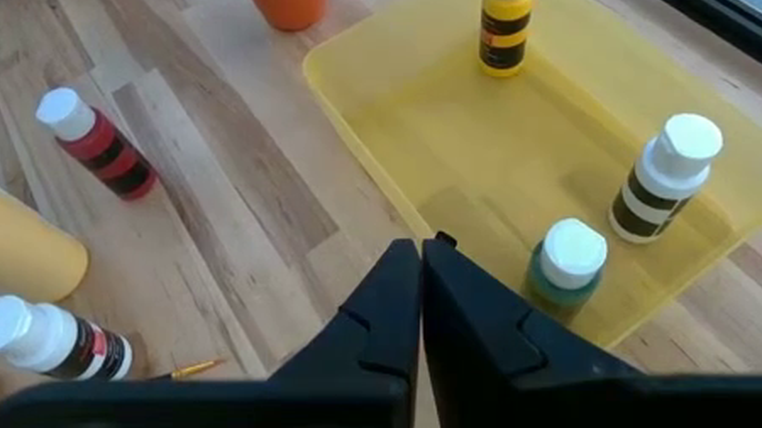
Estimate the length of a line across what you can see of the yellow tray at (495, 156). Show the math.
Physical span ≈ 26.8 cm
Edges: (372, 16), (706, 270)
Apparent span = √((706 - 372)² + (270 - 16)²) = 420 px
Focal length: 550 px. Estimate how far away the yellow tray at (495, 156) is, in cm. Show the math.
Depth = focal length · physical span / apparent span = 550 · 26.8 / 420 = 35.1 cm
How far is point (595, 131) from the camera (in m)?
0.39
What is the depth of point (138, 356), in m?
0.35
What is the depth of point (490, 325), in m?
0.07
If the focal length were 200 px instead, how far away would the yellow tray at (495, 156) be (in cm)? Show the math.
Depth = focal length · physical span / apparent span = 200 · 26.8 / 420 = 12.8 cm
